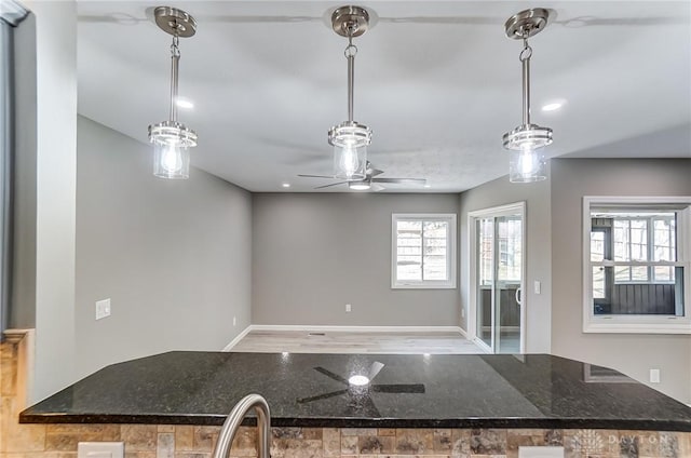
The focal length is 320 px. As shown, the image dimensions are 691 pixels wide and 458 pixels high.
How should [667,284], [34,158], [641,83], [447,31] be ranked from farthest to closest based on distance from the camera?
[667,284] → [641,83] → [447,31] → [34,158]

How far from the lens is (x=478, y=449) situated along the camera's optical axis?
2.86 feet

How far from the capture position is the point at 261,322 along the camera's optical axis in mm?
5762

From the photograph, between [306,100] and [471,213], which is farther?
[471,213]

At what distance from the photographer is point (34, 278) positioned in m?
0.92

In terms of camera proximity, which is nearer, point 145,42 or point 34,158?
point 34,158

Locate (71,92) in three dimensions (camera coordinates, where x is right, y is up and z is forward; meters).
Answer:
(-0.91, 0.45, 1.05)

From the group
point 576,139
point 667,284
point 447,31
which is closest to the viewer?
point 447,31

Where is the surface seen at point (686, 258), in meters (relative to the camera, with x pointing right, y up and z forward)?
(3.46, -0.30, 3.21)

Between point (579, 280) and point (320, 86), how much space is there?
3.14 metres

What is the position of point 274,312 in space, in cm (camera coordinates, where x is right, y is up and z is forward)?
(-129, -153, 577)

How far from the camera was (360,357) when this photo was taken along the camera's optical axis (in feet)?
4.32

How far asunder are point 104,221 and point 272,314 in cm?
381

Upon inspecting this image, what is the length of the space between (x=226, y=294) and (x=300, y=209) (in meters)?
1.99

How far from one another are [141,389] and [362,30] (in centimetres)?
143

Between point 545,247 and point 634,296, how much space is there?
3.51ft

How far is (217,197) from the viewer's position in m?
4.38

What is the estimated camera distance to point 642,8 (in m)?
1.12

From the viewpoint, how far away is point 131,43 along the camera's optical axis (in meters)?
1.33

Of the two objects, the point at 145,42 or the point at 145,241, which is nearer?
the point at 145,42

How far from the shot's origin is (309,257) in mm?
5816

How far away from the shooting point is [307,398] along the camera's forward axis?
0.94 meters

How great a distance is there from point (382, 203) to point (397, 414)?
506 centimetres
